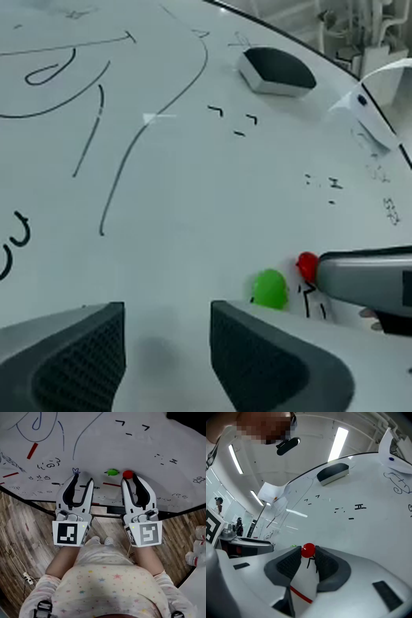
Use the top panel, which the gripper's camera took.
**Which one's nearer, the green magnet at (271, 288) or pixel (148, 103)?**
green magnet at (271, 288)

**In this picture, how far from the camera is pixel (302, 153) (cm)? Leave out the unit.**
26.2

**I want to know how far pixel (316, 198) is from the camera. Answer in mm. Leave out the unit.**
239

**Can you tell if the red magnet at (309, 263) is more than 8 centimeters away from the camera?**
Yes

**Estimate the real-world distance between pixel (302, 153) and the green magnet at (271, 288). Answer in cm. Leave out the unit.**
16.7

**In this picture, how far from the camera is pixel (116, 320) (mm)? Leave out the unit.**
98

